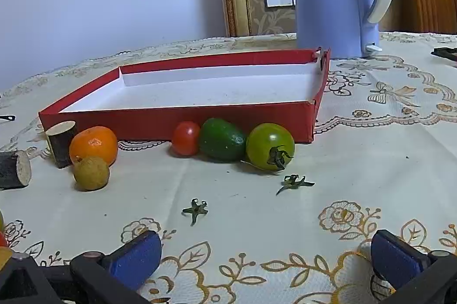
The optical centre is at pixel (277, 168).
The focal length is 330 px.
[request] Camera-frame coordinates of the brown longan (x forward, y left, z up), in inches?
[reply] (8.6, 5.2, -0.5)
